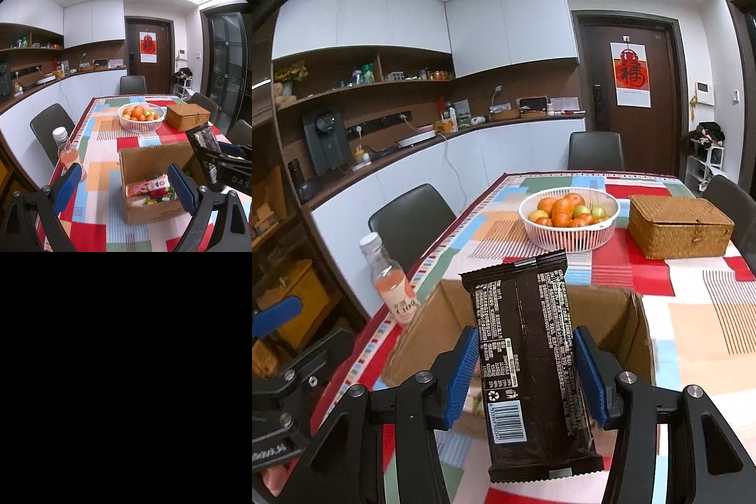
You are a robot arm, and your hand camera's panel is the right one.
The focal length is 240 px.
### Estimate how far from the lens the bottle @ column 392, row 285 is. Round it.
Approximately 0.38m.

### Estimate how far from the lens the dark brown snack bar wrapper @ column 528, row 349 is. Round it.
Approximately 0.10m.

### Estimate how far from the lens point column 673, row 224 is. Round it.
Approximately 0.41m.

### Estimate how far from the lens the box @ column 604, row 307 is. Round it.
Approximately 0.23m.

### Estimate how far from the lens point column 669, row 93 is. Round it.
Approximately 1.47m.

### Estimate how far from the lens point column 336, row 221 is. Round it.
Approximately 0.83m.

